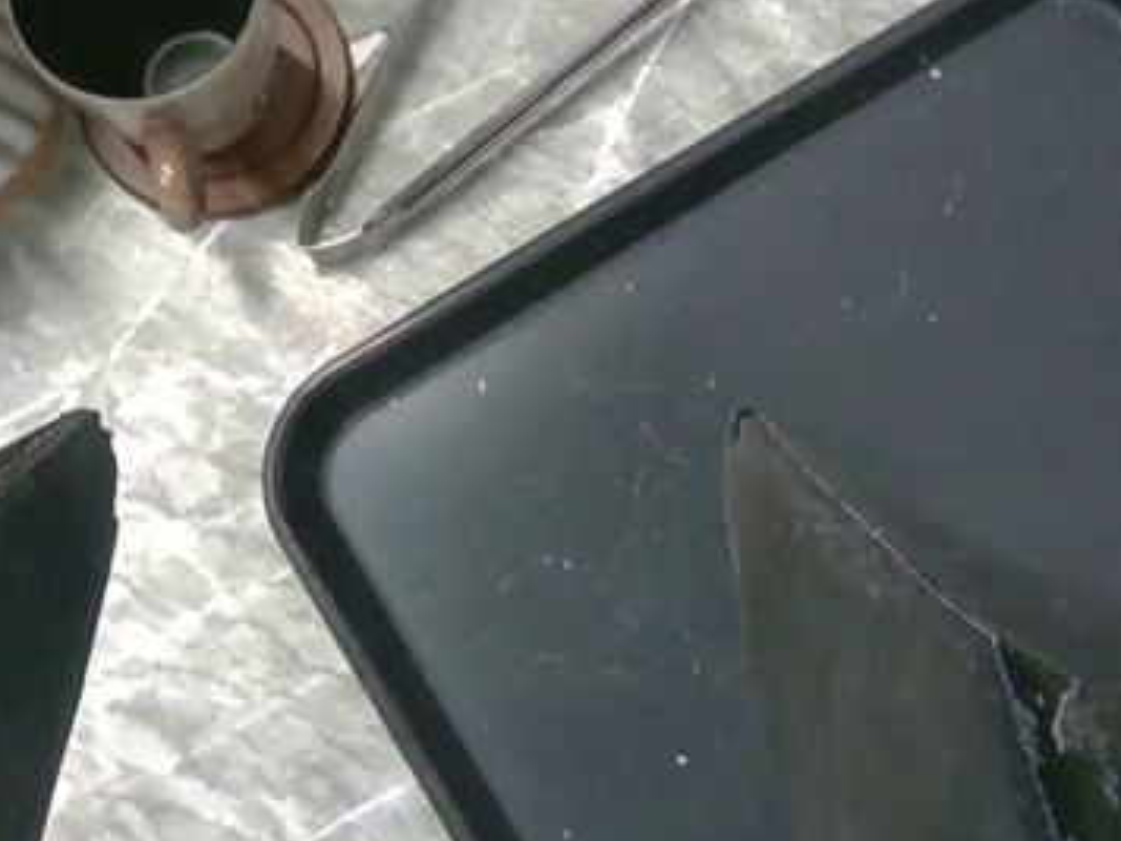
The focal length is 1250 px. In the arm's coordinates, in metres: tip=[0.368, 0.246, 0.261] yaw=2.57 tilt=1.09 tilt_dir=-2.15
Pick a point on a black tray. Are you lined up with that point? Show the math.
Black tray: pixel (1043, 263)
Where the gripper would land if lowered straight down: (446, 516)
Error right in the image ≈ 0.195 m
Error up in the image ≈ 0.081 m
Image right, in the arm's axes = (cos(yaw), sin(yaw)) = (cos(2.57), sin(2.57)) = (-0.841, 0.541)
Image up, in the arm's axes = (-sin(yaw), cos(yaw)) = (-0.541, -0.841)
Move = error right * image right + error up * image up = 0.195 * (-0.841, 0.541) + 0.081 * (-0.541, -0.841) = (-0.208, 0.037) m
New position = tip + move = (0.368, 0.246) + (-0.208, 0.037) = (0.160, 0.283) m
Distance to move = sqrt((-0.208)^2 + 0.037^2) = 0.211 m
Lined up (within 0.02 m)? 0.211 >= 0.02, so no
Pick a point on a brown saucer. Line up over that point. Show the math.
Brown saucer: pixel (272, 162)
Where the gripper would land if lowered straight down: (446, 516)
Error right in the image ≈ -0.056 m
Error up in the image ≈ 0.111 m
Image right, in the arm's axes = (cos(yaw), sin(yaw)) = (cos(2.57), sin(2.57)) = (-0.841, 0.541)
Image up, in the arm's axes = (-sin(yaw), cos(yaw)) = (-0.541, -0.841)
Move = error right * image right + error up * image up = -0.056 * (-0.841, 0.541) + 0.111 * (-0.541, -0.841) = (-0.013, -0.124) m
New position = tip + move = (0.368, 0.246) + (-0.013, -0.124) = (0.355, 0.122) m
Distance to move = sqrt((-0.013)^2 + (-0.124)^2) = 0.125 m
Lined up before the move (within 0.02 m)? 0.125 >= 0.02, so no
